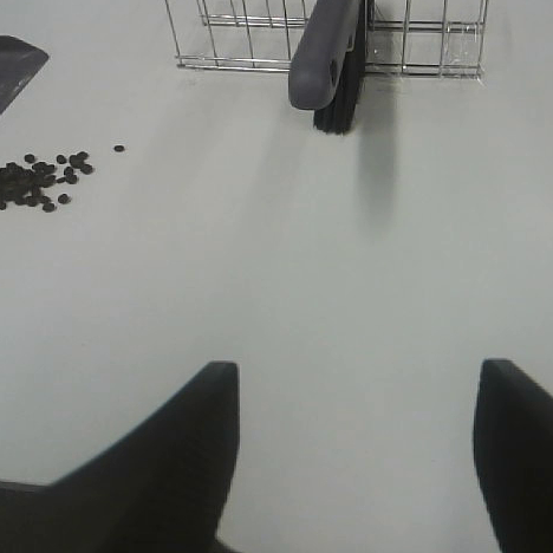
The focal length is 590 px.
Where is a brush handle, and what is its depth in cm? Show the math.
Pixel: (330, 27)
Opposite edges: (302, 37), (346, 52)
Size in pixels = √((346 - 302)² + (52 - 37)²) = 46 px
True size ≈ 2.8 cm
Distance from the camera = focal length × true size / size in pixels = 590 × 2.8 / 46 = 35.9 cm
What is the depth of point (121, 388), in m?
0.370
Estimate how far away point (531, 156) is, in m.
0.498
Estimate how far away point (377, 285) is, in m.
0.415
